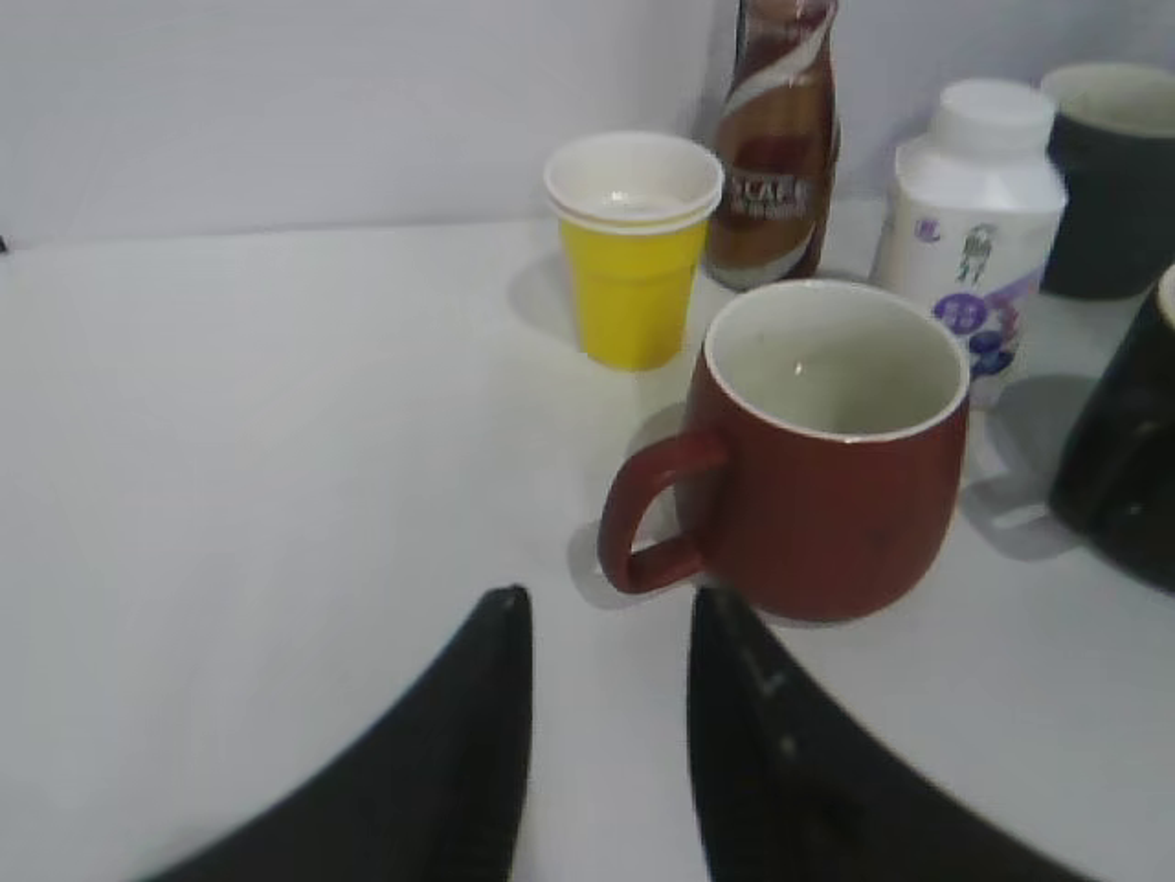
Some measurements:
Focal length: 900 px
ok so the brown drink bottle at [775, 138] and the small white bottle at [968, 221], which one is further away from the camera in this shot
the brown drink bottle
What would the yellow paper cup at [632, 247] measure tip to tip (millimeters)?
around 98 millimeters
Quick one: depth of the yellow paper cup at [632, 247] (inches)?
around 13.6 inches
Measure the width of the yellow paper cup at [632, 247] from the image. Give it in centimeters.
around 5.7 centimeters
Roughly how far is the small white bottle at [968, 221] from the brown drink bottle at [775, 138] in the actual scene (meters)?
around 0.101 meters
